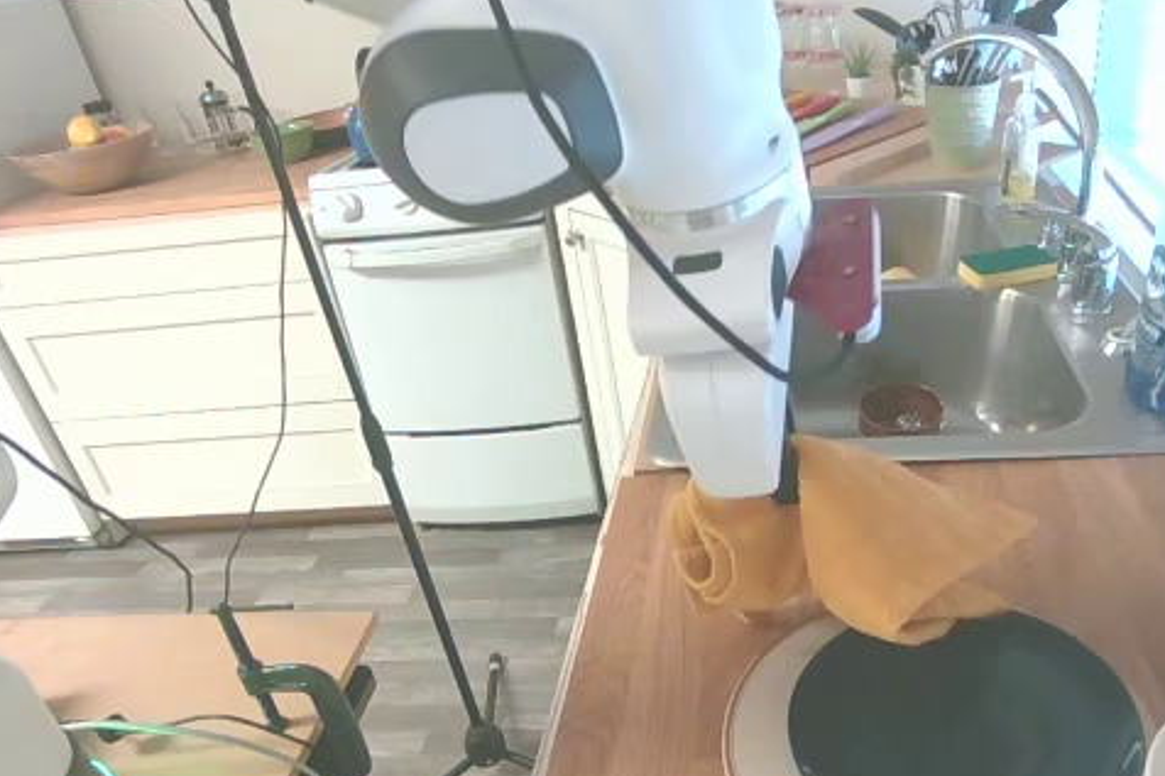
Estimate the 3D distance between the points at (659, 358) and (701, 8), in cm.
14.1
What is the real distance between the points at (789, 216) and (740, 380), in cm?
7.6
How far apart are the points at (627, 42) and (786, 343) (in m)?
0.19
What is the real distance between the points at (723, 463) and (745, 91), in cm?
15.8
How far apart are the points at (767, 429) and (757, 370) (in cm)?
2.9
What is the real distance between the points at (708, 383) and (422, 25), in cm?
18.0
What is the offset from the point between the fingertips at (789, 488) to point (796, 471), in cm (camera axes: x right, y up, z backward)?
0.1, 1.1, 2.9
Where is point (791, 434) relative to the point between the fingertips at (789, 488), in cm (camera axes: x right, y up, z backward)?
-0.3, 3.2, 3.9
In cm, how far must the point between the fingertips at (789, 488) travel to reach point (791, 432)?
5.1
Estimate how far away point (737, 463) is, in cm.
42.8
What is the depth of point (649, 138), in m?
0.39
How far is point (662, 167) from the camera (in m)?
0.40
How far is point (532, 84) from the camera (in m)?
0.36
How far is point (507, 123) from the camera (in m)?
0.37
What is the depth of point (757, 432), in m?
0.41
